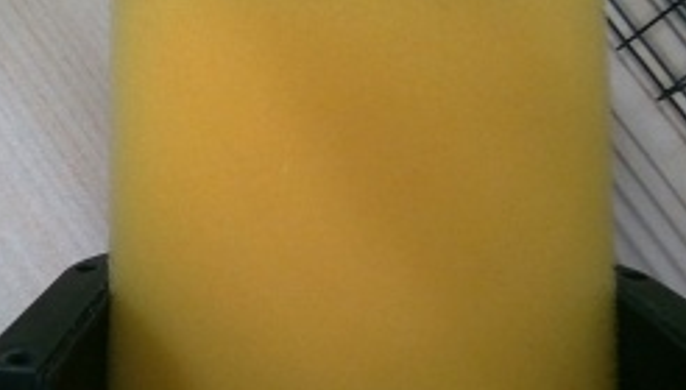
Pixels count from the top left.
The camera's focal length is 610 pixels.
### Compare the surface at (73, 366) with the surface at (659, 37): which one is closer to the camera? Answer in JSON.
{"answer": "surface at (73, 366)"}

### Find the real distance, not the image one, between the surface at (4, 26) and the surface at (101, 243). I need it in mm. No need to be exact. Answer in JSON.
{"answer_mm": 51}

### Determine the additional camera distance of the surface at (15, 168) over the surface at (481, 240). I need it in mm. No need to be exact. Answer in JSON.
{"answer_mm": 41}

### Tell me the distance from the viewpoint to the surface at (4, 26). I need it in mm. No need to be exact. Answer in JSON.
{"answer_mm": 124}

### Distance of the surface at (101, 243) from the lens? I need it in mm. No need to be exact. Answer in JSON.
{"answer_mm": 119}

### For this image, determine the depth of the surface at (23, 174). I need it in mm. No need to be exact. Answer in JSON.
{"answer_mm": 120}

